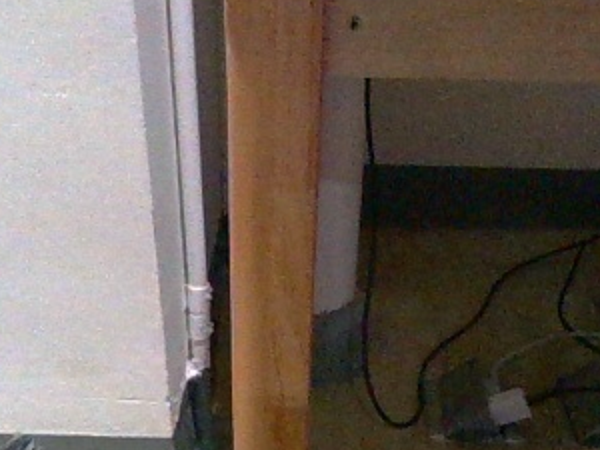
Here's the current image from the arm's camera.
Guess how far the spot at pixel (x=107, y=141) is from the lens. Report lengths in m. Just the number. 0.650
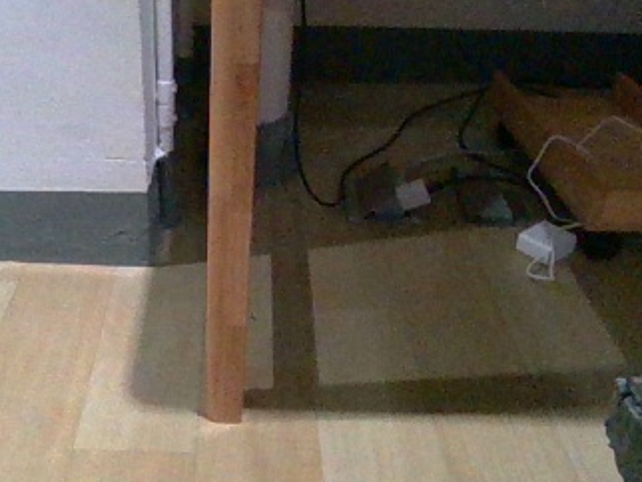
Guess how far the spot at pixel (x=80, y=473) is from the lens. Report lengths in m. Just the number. 0.740
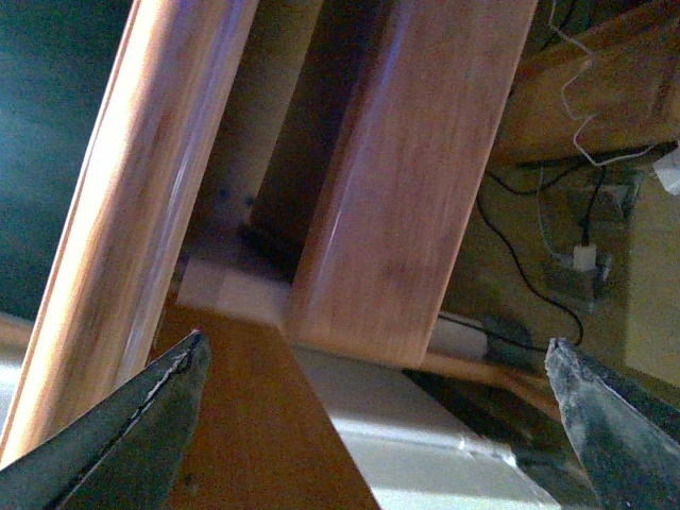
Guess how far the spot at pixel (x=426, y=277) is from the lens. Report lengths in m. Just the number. 0.138
